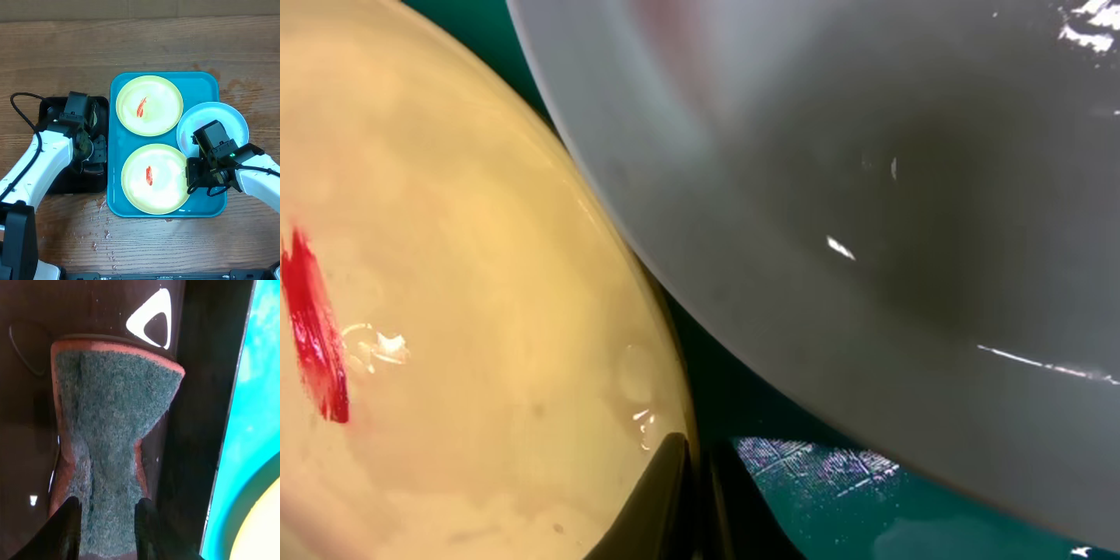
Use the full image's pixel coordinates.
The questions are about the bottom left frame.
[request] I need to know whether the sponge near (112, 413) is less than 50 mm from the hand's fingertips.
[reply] yes
